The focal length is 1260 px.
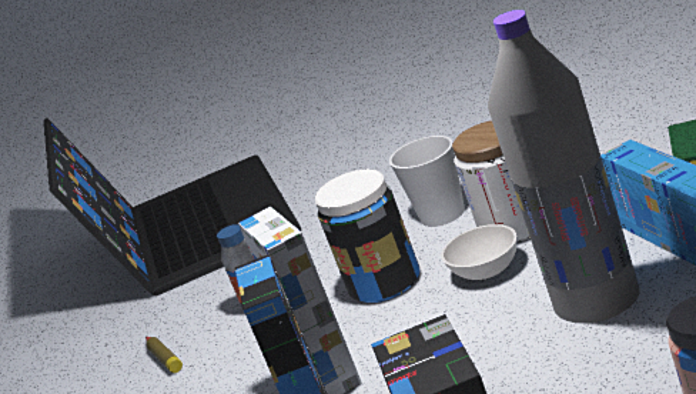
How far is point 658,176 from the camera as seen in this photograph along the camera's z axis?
4.170ft

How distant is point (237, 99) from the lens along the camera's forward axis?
2232 millimetres

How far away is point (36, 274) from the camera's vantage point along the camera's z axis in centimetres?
183.1

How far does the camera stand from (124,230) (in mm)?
1725

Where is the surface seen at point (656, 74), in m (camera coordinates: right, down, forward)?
(0.417, -0.165, 1.715)

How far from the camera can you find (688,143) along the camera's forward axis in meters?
1.431

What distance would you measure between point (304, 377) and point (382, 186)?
30.5 centimetres

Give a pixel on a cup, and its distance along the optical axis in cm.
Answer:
(430,179), 150.1 cm

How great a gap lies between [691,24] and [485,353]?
0.781 meters

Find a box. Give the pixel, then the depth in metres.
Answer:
(435, 390), 1.115 metres

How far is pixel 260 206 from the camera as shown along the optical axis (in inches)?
68.70

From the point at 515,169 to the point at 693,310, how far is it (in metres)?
0.261

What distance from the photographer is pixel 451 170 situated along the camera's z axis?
1.512 meters

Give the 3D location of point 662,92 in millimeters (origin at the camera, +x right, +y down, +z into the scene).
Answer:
(411, -137, 1661)

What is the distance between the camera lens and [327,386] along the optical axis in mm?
1273

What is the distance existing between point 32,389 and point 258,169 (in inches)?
19.98
